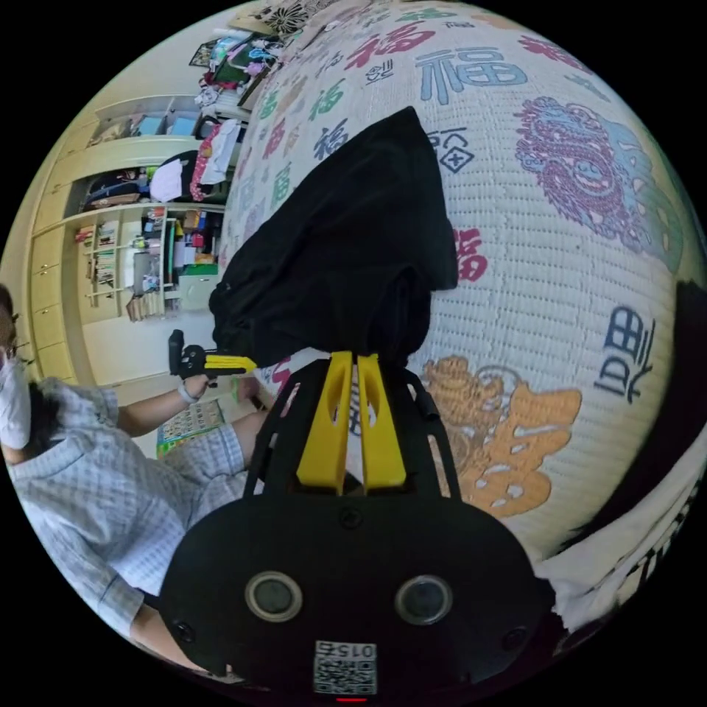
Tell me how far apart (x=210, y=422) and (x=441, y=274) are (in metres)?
1.941

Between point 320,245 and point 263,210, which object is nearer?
point 320,245

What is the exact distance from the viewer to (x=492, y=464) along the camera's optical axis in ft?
0.470

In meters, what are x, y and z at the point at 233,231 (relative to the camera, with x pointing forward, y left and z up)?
(0.545, 0.410, 0.425)

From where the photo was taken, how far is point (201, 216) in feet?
4.420

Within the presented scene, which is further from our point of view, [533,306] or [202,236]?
[202,236]

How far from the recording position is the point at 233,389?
1714 mm

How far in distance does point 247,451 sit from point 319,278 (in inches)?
20.12

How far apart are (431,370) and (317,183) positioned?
26.8cm

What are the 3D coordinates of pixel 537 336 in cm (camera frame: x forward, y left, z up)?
(11.0, -12.5, 1.5)

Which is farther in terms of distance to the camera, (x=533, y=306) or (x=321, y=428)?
(x=533, y=306)

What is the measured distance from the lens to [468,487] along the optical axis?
161 mm

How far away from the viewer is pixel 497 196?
103 millimetres

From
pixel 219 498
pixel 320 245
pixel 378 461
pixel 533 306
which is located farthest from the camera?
pixel 219 498

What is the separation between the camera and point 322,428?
0.074 metres

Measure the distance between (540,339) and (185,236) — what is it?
270.3 centimetres

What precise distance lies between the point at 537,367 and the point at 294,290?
11.65 inches

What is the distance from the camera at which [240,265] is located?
0.436 m

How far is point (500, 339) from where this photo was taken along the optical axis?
0.129m

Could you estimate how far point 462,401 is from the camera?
0.158m

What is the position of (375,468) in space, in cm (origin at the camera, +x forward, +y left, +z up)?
(6.2, -0.6, -3.5)

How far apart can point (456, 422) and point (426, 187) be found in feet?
0.664

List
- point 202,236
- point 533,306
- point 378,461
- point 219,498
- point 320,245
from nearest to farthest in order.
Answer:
point 378,461 → point 533,306 → point 320,245 → point 219,498 → point 202,236
